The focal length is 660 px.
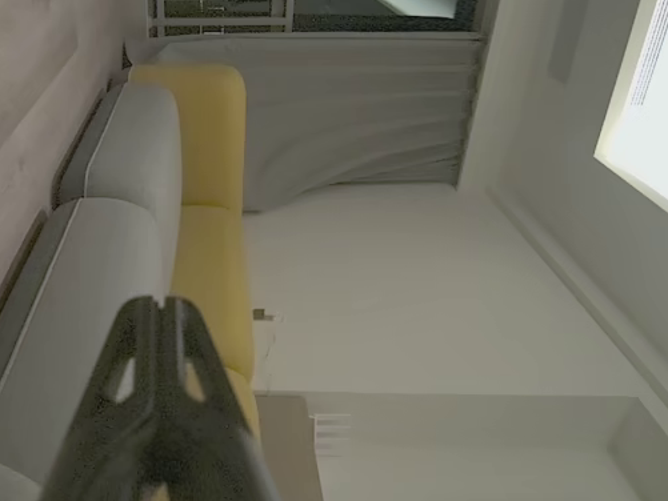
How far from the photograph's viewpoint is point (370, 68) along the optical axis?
4143mm

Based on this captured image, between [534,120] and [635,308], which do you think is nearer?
[635,308]

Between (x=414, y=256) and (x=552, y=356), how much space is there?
38.02 inches

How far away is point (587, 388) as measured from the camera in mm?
2989

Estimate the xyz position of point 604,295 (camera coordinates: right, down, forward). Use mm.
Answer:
(1323, 220, 3664)

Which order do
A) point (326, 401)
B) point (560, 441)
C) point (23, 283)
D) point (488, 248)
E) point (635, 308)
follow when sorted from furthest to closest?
point (488, 248)
point (635, 308)
point (560, 441)
point (326, 401)
point (23, 283)

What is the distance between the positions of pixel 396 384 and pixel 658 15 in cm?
221.1

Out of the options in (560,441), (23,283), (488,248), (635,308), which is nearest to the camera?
(23,283)

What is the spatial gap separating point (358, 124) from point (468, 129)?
0.78m

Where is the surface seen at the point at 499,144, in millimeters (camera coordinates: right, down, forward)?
(1060, -712, 4682)

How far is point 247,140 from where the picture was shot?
404.1cm

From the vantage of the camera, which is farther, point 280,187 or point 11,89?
point 280,187

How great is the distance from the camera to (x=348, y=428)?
2816 mm

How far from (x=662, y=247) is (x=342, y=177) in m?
1.81

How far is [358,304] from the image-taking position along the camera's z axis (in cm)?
335.0

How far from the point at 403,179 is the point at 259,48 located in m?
1.32

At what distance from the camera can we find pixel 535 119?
14.709ft

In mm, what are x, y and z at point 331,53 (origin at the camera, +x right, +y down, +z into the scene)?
(-25, -1197, 4030)

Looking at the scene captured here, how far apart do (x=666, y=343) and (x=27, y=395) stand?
9.728 feet

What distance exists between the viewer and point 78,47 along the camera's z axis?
2.38 metres

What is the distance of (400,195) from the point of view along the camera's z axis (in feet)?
15.17

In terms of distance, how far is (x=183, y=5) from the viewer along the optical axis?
3.96 meters
